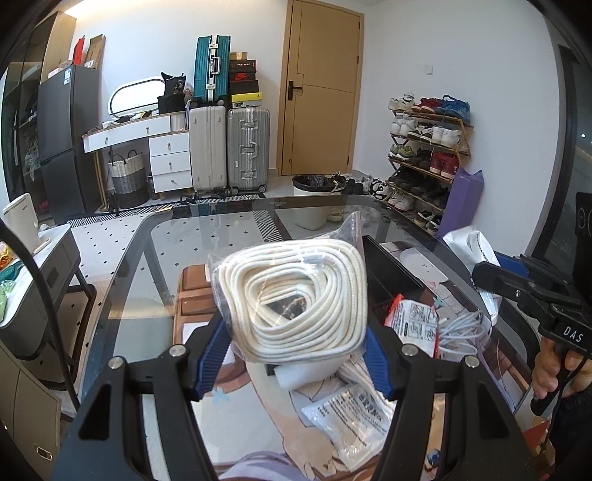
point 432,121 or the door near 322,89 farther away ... door near 322,89
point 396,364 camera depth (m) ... 0.07
